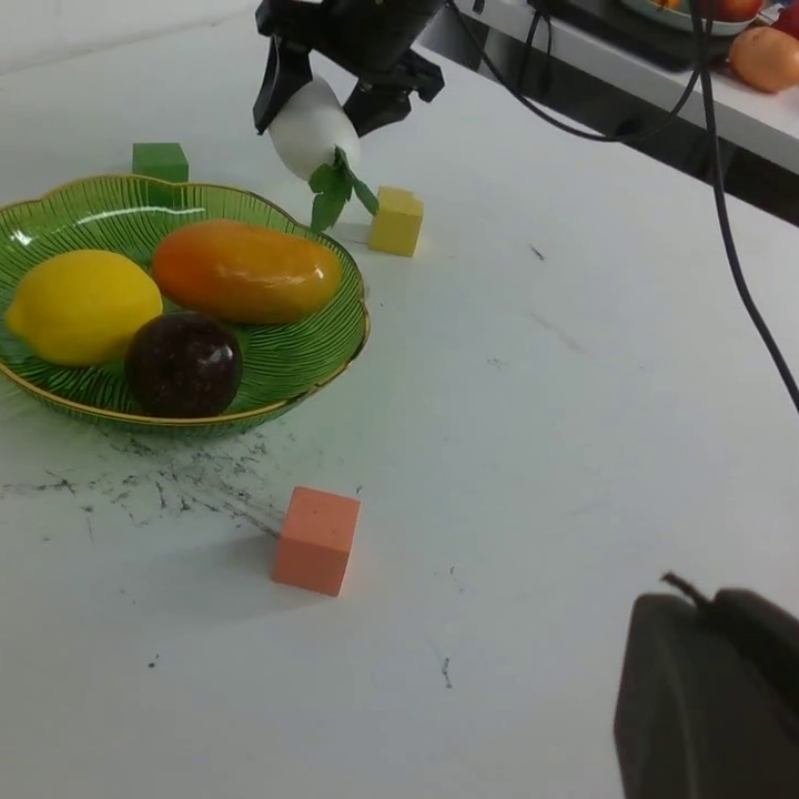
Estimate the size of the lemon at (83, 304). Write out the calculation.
True size: about 7.3 cm
Edge pixels: (38, 356), (125, 257)
Size in the image = sqrt((125 - 38)^2 + (356 - 257)^2) = 132 px
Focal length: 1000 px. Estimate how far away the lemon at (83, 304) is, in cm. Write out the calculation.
Distance = focal length * true size / size in the image = 1000 * 7.3 / 132 = 55.3 cm
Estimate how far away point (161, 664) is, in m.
0.448
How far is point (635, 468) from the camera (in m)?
0.584
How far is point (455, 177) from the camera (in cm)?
82.4
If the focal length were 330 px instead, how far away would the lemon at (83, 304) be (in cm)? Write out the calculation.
Distance = focal length * true size / size in the image = 330 * 7.3 / 132 = 18.2 cm
